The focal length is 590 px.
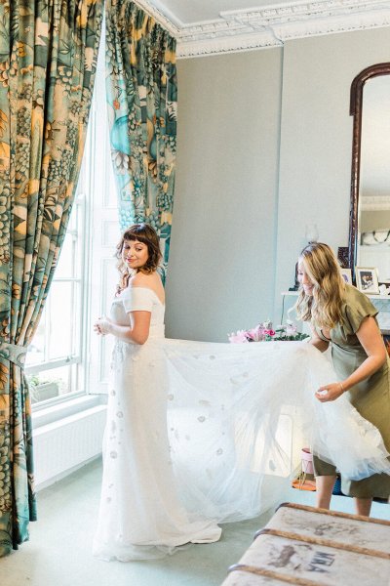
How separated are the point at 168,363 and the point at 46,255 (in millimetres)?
872

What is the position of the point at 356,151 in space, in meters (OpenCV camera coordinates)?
(1.22, -1.07, 4.46)

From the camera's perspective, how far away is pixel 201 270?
16.8ft

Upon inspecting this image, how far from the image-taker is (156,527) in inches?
116

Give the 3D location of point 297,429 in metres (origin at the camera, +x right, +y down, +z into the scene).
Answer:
(0.49, 0.64, 2.78)

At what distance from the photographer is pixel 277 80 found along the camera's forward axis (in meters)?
4.83

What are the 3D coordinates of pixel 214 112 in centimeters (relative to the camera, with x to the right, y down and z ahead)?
(17, -154, 504)

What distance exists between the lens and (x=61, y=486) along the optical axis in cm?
379

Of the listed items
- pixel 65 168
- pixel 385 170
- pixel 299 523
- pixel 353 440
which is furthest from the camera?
pixel 385 170

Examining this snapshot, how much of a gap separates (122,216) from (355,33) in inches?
89.2

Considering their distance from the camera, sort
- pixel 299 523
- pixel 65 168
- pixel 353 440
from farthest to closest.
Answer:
1. pixel 65 168
2. pixel 353 440
3. pixel 299 523

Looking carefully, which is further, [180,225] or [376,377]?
[180,225]

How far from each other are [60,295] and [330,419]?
7.63 feet

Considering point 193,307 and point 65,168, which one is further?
point 193,307

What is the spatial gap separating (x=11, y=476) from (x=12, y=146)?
1.64 meters

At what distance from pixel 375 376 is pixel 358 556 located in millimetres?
1147

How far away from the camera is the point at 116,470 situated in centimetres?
296

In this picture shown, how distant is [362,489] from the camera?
2697 mm

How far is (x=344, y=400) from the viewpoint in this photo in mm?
2719

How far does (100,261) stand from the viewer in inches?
177

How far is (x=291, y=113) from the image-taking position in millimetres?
4707

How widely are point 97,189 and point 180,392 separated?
2.06 metres

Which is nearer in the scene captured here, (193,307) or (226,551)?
(226,551)
